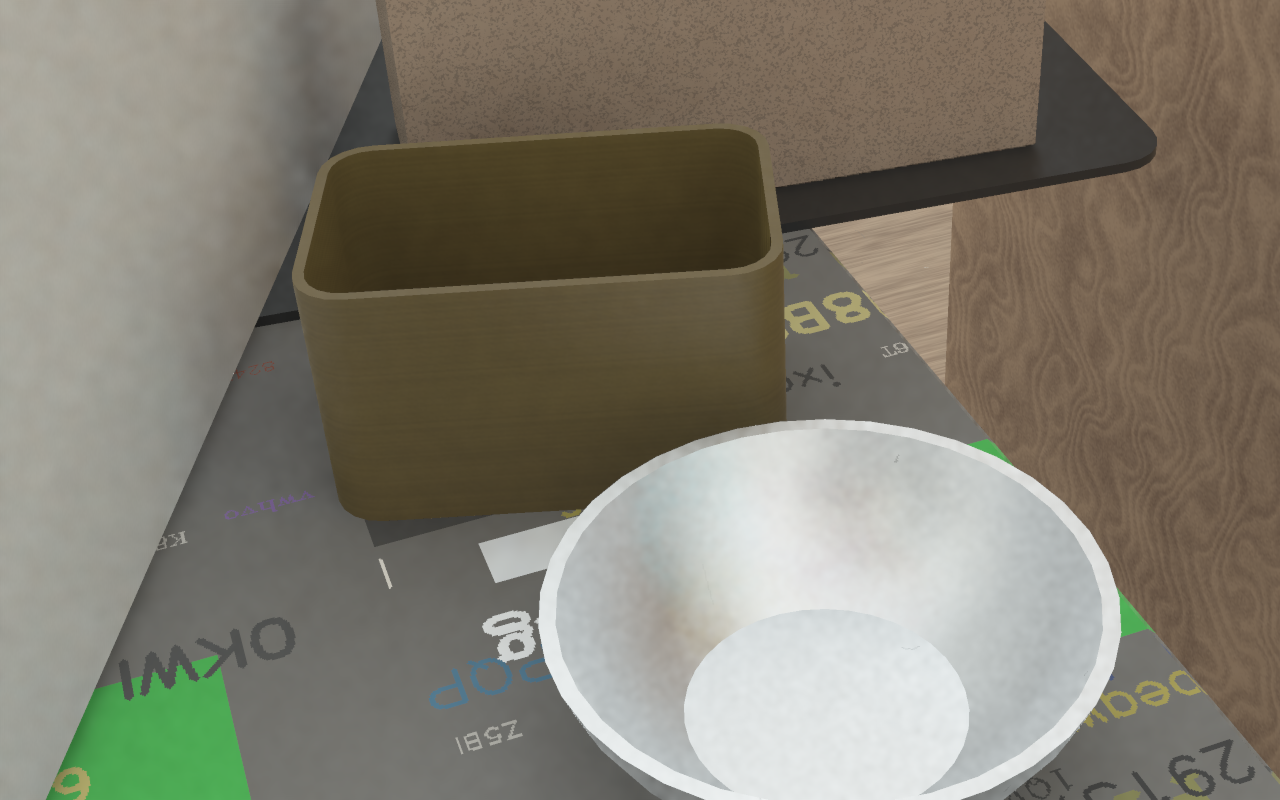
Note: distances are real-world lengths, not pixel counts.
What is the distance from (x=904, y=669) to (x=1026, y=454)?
2.793ft

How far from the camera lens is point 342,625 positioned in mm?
366

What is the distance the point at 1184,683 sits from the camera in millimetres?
339

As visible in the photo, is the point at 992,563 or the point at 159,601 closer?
the point at 992,563

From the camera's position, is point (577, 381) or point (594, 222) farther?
point (594, 222)

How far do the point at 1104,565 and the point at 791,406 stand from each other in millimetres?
110

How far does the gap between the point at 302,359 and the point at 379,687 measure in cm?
11.6

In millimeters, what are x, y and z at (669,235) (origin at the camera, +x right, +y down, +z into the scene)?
(7, -38, 420)

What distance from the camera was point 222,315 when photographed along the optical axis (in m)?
0.426

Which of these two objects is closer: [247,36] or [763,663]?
[763,663]

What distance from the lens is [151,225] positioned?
382 millimetres

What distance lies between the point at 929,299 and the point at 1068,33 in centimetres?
53.5

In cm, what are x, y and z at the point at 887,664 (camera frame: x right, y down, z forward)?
(4.7, 5.0, 34.2)

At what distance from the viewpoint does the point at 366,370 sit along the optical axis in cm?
36.7

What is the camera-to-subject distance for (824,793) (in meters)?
0.318

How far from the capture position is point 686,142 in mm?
405

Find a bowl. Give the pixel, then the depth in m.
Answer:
(829,618), 0.353 m

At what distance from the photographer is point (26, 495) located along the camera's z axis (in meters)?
0.322
